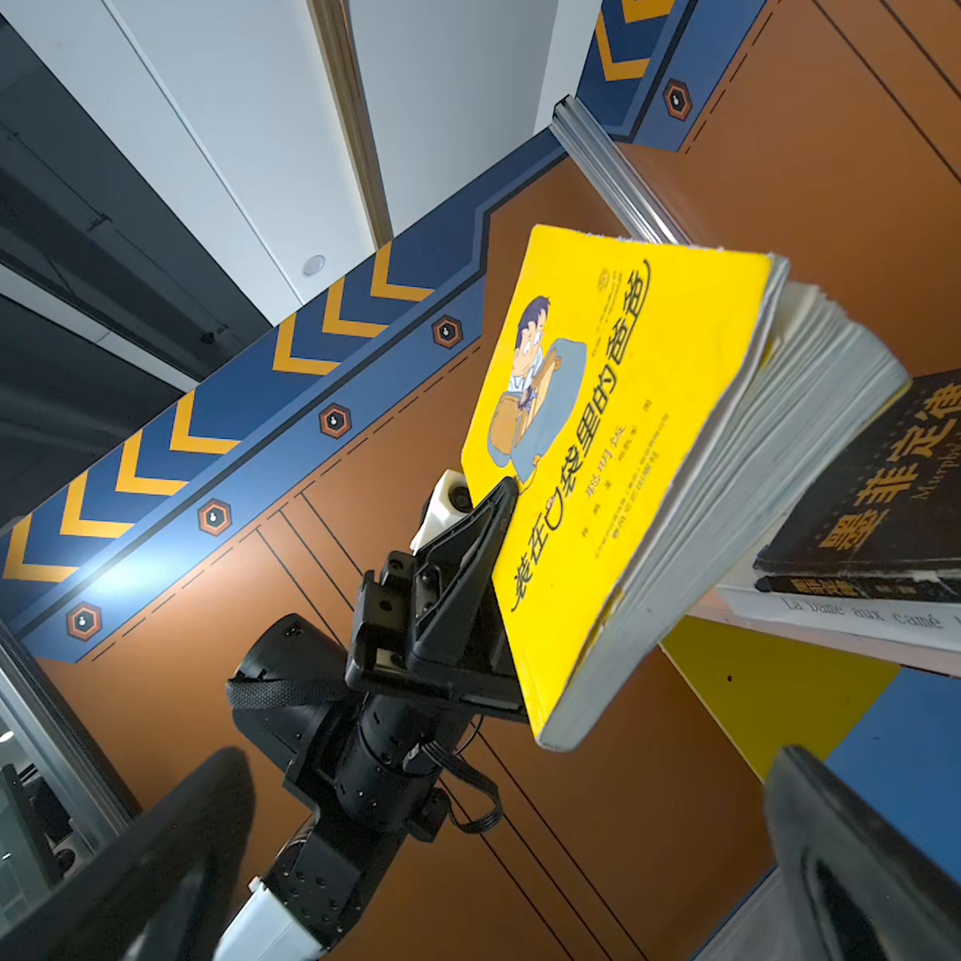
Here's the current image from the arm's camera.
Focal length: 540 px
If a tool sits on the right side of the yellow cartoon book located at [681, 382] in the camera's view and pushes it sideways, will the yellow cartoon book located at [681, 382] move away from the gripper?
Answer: no
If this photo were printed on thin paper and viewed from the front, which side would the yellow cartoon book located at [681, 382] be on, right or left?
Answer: right
